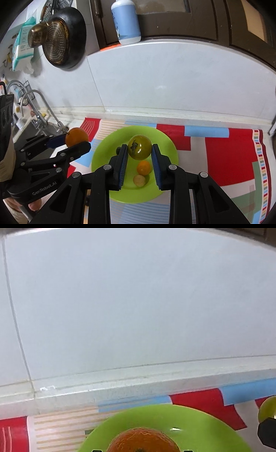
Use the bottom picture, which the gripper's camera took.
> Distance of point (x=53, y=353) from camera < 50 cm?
Yes.
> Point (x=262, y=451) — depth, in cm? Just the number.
25.1
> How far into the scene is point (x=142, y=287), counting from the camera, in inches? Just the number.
10.0
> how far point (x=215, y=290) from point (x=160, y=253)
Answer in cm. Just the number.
8.7
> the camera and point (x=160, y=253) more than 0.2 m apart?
Yes.
